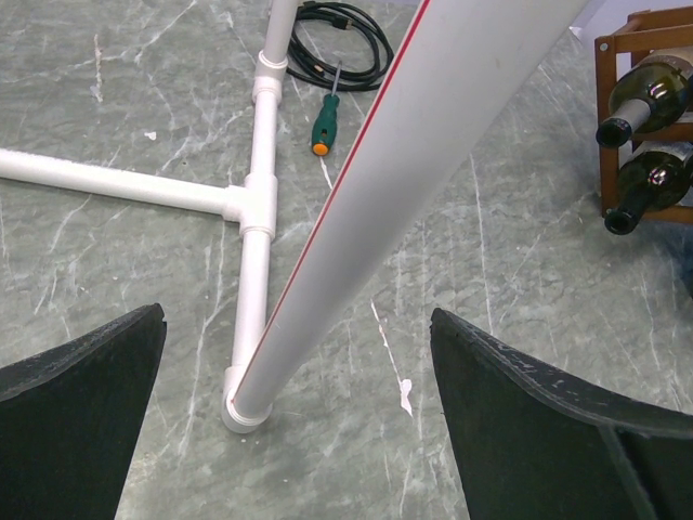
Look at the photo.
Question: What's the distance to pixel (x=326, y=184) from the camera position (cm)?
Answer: 51.6 centimetres

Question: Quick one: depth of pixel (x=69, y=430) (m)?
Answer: 0.088 metres

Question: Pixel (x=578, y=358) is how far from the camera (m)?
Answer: 0.517 metres

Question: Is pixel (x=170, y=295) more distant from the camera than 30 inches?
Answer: no

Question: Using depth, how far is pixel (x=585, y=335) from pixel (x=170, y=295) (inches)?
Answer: 17.5 inches

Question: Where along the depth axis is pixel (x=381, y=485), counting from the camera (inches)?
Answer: 15.0 inches

